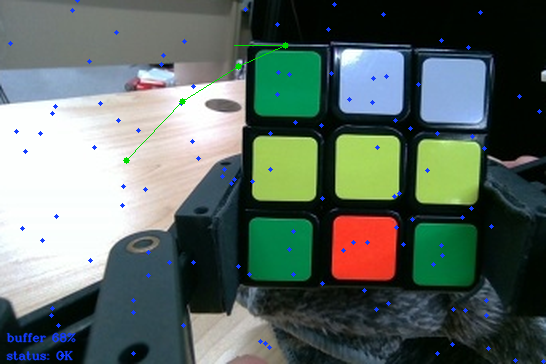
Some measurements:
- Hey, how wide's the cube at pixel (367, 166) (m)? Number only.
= 0.059
